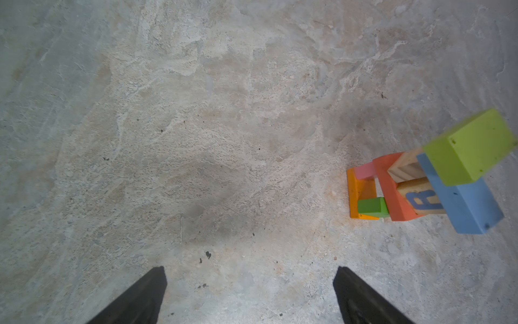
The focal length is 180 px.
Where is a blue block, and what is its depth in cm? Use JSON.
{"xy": [461, 199], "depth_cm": 12.6}
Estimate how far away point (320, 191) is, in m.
0.223
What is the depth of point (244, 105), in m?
0.227
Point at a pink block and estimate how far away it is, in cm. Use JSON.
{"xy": [365, 172], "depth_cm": 20.7}
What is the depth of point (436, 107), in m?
0.298
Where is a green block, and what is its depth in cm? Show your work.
Pixel: (371, 207)
Edge pixels: (358, 210), (386, 206)
Apparent span = √((386 - 358)² + (210 - 206)²) = 28 px
Actual span ≈ 2.9 cm
Distance = focal length · actual span / apparent span = 180 · 2.9 / 28 = 18.6 cm
